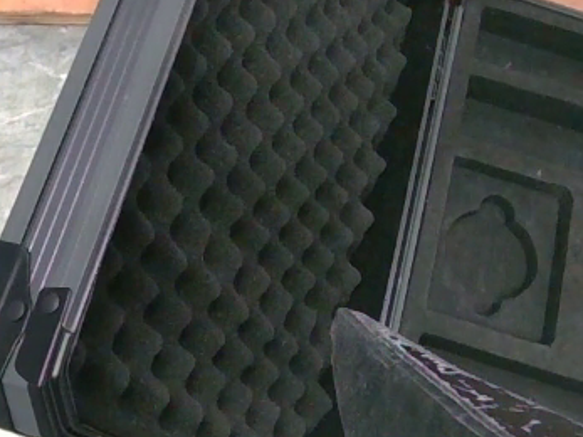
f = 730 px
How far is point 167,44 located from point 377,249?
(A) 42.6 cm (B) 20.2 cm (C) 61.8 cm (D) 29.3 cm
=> (B)
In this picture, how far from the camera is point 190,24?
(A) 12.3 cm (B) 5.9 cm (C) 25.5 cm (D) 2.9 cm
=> (C)
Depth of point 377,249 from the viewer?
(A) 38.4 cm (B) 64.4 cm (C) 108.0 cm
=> (A)
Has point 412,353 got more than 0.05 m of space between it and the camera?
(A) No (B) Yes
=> (B)
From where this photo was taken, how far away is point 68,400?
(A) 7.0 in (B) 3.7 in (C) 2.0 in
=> (A)
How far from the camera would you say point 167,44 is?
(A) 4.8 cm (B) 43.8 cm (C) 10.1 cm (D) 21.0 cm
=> (D)
